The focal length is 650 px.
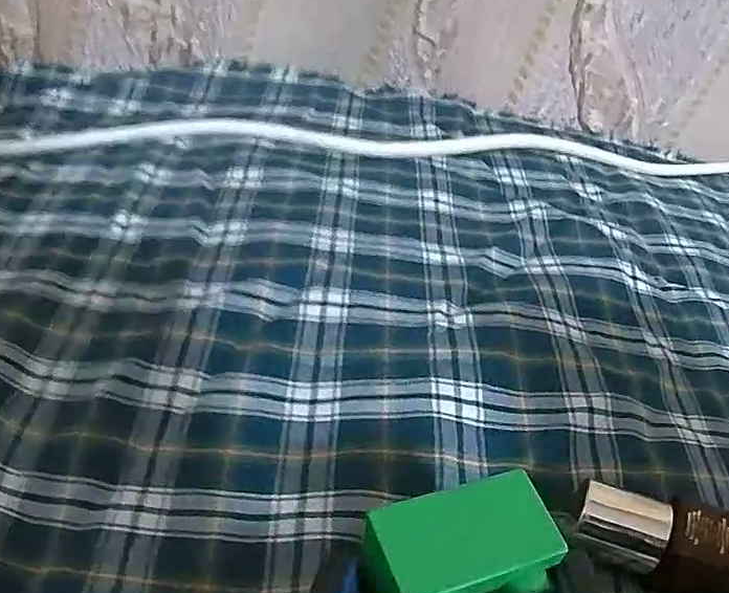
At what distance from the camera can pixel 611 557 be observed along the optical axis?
135 millimetres

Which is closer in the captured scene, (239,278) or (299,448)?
(299,448)

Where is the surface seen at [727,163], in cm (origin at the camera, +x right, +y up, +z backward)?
(22.0, 9.1, -34.9)

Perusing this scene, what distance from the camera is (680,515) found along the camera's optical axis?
0.133 metres

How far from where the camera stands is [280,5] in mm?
315

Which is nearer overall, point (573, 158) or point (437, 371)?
point (437, 371)

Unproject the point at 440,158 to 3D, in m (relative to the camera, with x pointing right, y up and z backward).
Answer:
(0.034, 0.064, -0.294)

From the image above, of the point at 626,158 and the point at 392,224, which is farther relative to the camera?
the point at 626,158

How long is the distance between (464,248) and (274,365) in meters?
0.093

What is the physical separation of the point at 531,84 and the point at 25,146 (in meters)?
0.266

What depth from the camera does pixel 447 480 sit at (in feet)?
0.502

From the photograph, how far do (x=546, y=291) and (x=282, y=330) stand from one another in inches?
3.67

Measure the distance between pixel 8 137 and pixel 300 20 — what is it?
15.8 cm

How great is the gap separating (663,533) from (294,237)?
0.155 m

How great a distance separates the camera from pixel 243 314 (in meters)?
0.194

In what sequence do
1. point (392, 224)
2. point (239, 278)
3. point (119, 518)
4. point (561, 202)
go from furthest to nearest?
1. point (561, 202)
2. point (392, 224)
3. point (239, 278)
4. point (119, 518)

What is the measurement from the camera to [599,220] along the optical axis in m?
0.272

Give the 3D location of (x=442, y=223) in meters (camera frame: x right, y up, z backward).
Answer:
(0.030, 0.029, -0.251)

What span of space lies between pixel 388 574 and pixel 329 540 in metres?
0.041

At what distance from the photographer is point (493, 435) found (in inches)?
6.55

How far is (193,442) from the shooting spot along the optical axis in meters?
0.156

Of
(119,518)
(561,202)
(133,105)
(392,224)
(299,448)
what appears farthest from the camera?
(133,105)

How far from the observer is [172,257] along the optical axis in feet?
0.701
